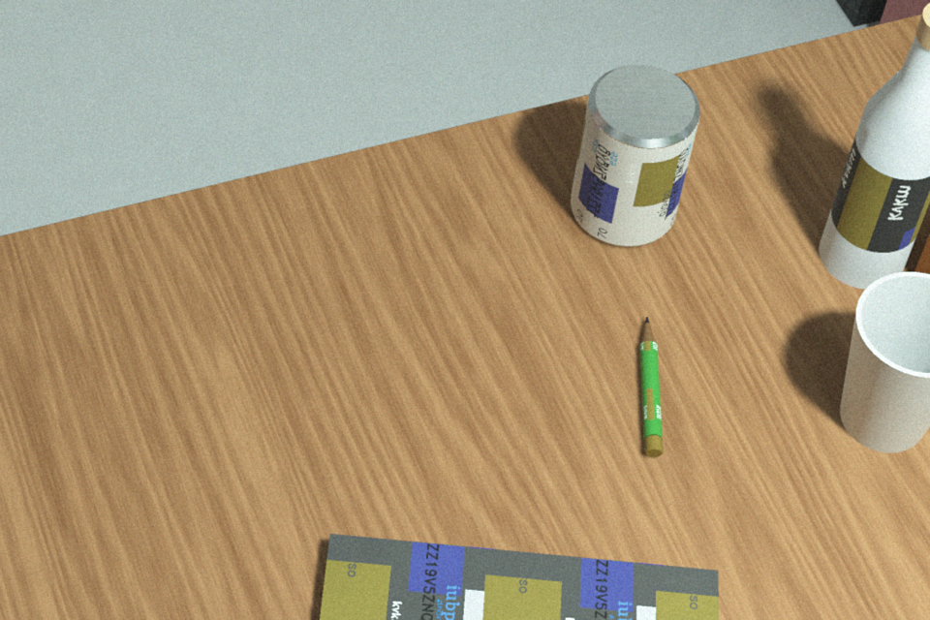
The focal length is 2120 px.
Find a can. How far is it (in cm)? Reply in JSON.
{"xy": [634, 154], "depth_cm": 137.5}
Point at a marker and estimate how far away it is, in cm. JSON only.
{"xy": [650, 393], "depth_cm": 136.8}
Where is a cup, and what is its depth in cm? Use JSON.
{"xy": [880, 386], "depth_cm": 130.6}
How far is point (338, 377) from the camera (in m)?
1.371
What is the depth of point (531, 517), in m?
1.318
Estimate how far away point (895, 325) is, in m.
1.358
